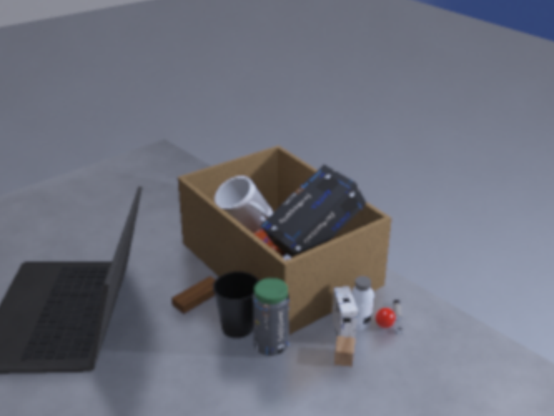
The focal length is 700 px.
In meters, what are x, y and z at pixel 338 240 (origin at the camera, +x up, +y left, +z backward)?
(-0.062, -0.116, -1.294)

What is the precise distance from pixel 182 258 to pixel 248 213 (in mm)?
222

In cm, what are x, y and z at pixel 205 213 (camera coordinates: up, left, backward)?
(-1.3, 14.1, -143.6)

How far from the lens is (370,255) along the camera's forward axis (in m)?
1.371

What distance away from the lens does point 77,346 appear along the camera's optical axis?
4.242 ft

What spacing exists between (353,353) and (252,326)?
20.2cm

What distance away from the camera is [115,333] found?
134.0 cm

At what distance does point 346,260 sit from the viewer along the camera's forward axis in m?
1.333

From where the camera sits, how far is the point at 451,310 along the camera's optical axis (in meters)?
1.381

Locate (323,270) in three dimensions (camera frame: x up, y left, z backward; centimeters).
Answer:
(-11.8, -8.9, -130.3)

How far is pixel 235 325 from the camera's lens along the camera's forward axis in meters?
1.298

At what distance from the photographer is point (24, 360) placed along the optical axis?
1269 mm

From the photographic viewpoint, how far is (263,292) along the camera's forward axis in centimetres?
122.2

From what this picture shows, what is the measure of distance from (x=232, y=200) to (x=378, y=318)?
390mm

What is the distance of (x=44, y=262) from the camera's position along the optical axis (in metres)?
1.508

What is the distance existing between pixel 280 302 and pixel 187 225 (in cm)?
39.0
